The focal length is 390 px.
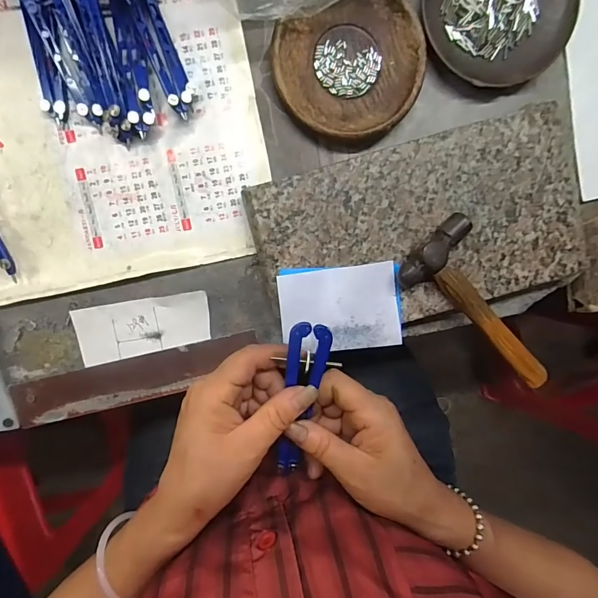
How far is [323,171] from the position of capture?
0.297 m

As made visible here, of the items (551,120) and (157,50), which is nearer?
(157,50)

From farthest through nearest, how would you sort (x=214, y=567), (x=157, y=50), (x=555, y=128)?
(x=555, y=128)
(x=157, y=50)
(x=214, y=567)

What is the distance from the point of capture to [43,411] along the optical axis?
309 mm

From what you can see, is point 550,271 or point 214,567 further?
point 550,271

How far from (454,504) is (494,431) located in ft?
3.083

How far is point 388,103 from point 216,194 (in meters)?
0.151

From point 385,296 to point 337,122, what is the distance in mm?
139

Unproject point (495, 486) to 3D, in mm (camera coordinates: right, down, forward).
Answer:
(544, 527, 1114)

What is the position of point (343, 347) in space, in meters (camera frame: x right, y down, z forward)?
(0.034, 0.039, 0.310)

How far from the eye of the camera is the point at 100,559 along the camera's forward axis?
0.259 metres

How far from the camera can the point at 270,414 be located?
248mm

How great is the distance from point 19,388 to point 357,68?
370 mm

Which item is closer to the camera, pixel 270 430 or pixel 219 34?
pixel 270 430

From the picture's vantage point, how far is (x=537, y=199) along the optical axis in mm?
318

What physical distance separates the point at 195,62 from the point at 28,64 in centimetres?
12.2

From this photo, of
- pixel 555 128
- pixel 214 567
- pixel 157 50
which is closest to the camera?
pixel 214 567

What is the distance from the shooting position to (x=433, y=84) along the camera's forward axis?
0.328 meters

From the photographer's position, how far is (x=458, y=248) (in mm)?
314

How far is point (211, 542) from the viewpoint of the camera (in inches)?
10.02

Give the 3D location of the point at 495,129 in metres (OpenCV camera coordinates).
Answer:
(0.145, -0.127, 0.309)

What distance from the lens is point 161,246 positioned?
31.0 centimetres

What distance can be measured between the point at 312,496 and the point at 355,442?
0.176 feet
